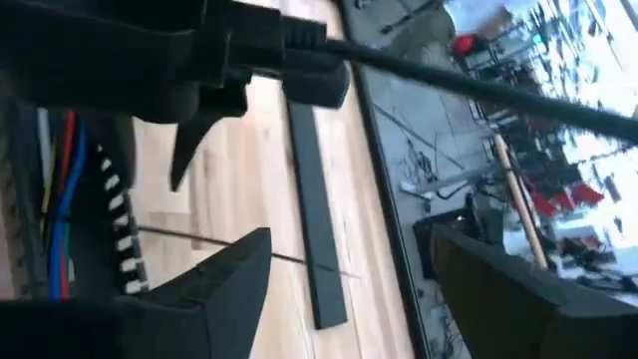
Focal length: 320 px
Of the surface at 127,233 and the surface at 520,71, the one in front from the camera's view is the surface at 127,233.
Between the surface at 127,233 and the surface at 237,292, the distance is 19.4 cm.
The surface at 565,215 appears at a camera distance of 241.2 cm.
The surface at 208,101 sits 16.6 cm from the camera.
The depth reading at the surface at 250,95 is 40.1 cm.
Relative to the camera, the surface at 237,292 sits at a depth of 7.4 cm.
